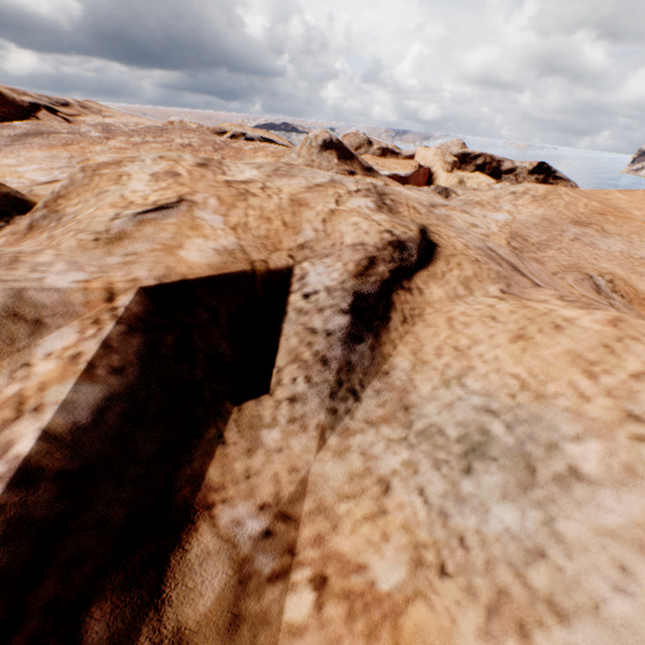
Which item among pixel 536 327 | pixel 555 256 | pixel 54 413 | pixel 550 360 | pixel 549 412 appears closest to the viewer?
pixel 54 413

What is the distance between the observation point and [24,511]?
2090 millimetres

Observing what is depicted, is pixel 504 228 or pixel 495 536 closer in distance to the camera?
pixel 495 536

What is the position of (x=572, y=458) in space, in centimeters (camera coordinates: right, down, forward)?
(246, 133, 317)

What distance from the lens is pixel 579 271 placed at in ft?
28.5

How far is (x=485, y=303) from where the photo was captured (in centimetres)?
491

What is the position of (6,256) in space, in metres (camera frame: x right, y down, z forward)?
(-3.55, -0.74, 3.62)

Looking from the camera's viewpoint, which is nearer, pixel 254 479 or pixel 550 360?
pixel 254 479

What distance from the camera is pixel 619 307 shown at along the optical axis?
7.76m

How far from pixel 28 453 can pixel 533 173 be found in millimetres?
66830

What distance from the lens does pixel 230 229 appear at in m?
5.17

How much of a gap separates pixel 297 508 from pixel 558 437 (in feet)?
9.12

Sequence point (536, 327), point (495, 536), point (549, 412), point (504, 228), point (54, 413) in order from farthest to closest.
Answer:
point (504, 228)
point (536, 327)
point (549, 412)
point (495, 536)
point (54, 413)

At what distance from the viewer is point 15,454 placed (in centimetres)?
221

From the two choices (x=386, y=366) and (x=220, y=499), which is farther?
(x=386, y=366)

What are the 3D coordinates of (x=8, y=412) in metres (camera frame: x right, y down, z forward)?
(-2.41, 0.69, 2.48)

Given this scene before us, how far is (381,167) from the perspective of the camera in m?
38.7

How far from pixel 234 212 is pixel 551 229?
10.8m

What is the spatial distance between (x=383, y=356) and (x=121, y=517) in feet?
10.7

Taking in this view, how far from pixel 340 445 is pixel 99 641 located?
2453 mm

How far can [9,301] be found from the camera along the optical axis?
3.13 metres

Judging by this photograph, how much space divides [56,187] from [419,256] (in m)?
6.86

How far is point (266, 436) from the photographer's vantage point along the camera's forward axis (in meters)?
3.72
